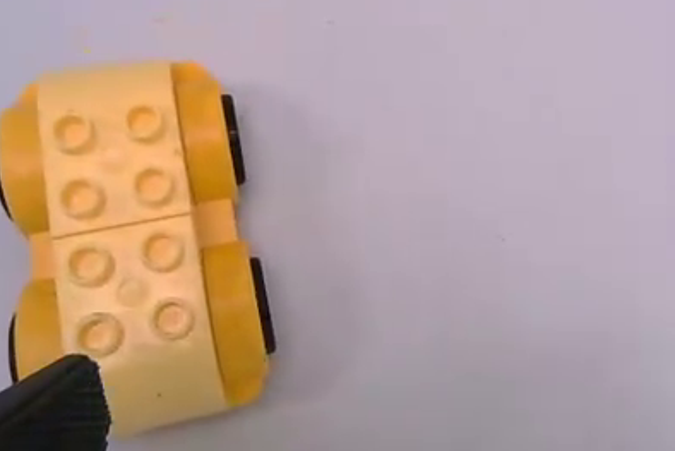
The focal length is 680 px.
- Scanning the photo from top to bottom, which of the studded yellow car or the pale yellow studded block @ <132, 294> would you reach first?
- The studded yellow car.
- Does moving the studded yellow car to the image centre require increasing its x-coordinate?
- Yes.
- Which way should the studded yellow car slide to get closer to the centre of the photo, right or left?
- Right.
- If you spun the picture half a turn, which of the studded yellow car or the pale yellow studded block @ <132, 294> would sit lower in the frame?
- The studded yellow car.
